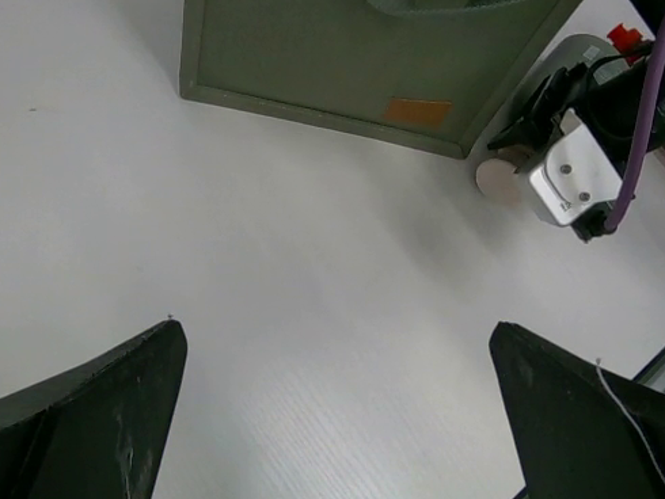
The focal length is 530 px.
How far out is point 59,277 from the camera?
0.350m

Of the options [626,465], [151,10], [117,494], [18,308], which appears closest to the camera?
[626,465]

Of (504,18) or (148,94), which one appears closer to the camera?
(504,18)

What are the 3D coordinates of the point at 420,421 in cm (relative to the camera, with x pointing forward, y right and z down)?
(37.7, 6.4, 12.5)

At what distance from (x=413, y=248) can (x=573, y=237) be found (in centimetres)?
16.2

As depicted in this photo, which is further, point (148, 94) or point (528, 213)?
point (528, 213)

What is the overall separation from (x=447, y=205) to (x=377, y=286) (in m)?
0.101

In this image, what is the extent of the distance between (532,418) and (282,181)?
326mm

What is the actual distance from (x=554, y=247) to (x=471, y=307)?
108 mm

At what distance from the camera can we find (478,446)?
1.252 ft

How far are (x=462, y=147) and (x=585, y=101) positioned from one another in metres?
0.135

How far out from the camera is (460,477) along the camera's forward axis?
37.0 cm

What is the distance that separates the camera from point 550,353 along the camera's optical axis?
113 mm

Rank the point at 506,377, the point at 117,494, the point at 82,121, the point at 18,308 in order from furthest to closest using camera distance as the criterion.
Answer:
the point at 82,121
the point at 18,308
the point at 506,377
the point at 117,494

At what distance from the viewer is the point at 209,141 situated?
41.5 centimetres

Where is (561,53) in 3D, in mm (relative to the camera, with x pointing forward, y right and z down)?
(460, 200, -172)

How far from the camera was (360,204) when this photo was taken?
1.409 ft

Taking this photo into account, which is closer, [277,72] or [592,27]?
[277,72]

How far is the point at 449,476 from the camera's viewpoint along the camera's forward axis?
1.208 feet

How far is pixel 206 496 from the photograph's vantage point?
12.79 inches

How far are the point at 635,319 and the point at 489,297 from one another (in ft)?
0.488

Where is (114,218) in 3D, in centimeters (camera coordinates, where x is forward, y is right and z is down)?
(37.4, -15.2, -2.1)

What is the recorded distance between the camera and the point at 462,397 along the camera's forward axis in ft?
1.287
